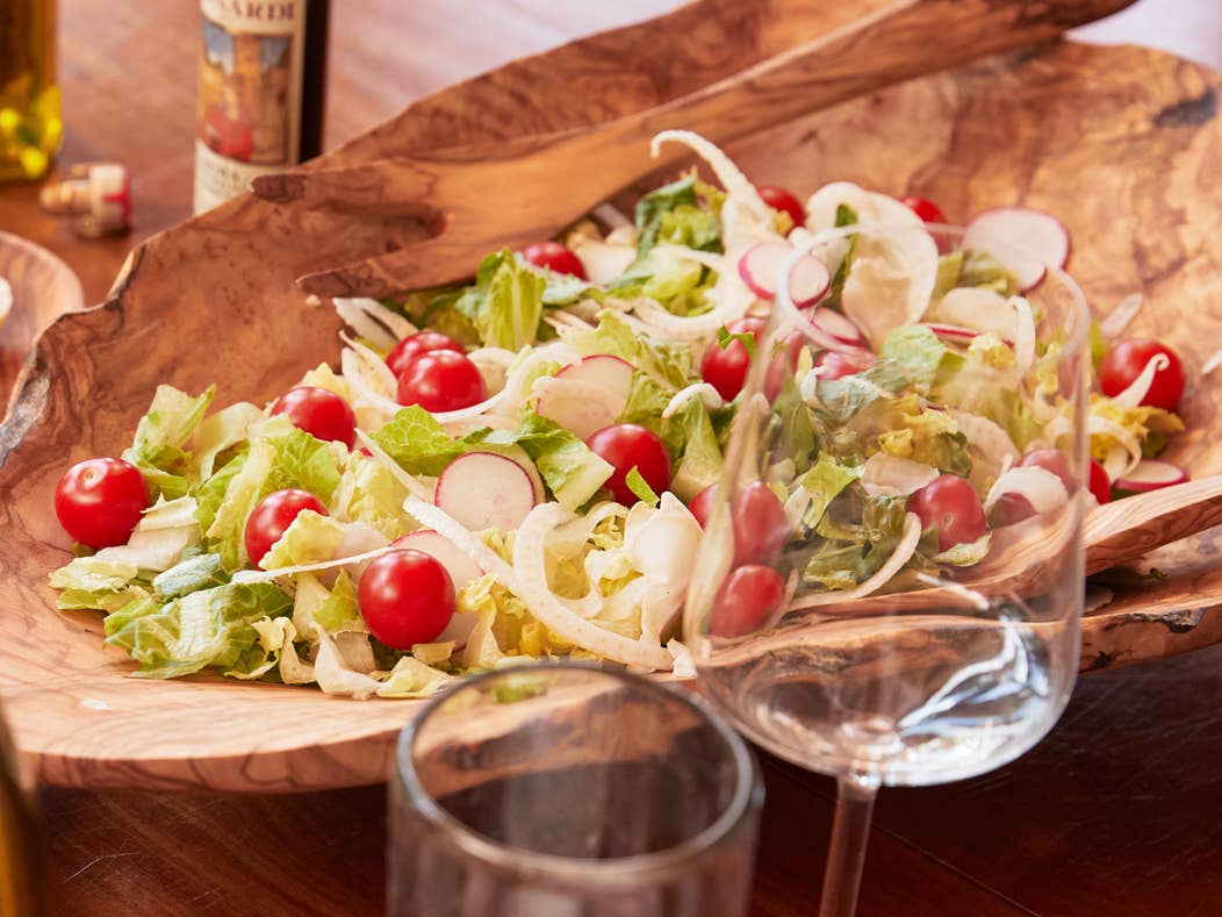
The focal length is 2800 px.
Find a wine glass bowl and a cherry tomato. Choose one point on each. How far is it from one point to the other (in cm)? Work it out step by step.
Wine glass bowl: pixel (853, 503), depth ≈ 60.2 cm
Cherry tomato: pixel (407, 599), depth ≈ 70.1 cm
Offset in the image plane ≈ 10.1 cm
Depth offset = 70.1 - 60.2 = 9.9 cm
Straight-line distance = sqrt(offset in the image plane^2 + depth offset^2) = sqrt(10.1^2 + 9.9^2) = 14.1 cm
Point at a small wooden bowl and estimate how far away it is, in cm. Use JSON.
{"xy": [29, 291], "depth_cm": 91.4}
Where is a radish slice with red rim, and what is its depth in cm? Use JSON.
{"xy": [1021, 241], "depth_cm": 92.1}
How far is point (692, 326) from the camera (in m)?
0.84
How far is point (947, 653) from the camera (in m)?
0.60
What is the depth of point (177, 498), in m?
0.77
